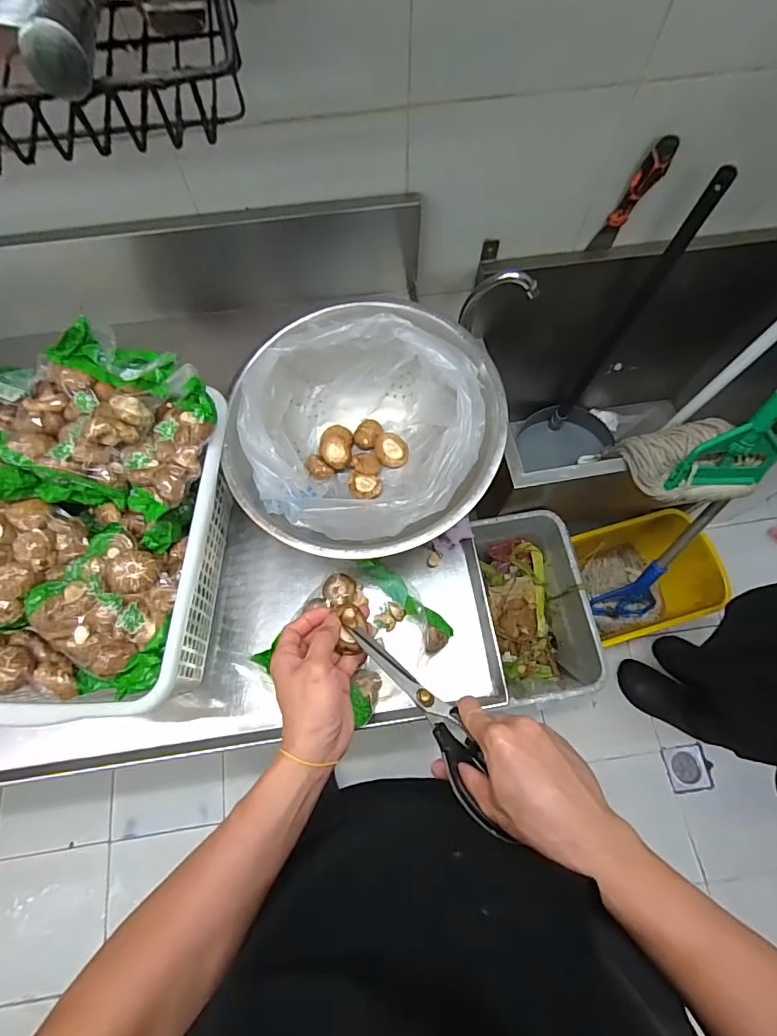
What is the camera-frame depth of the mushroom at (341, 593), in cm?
60.2
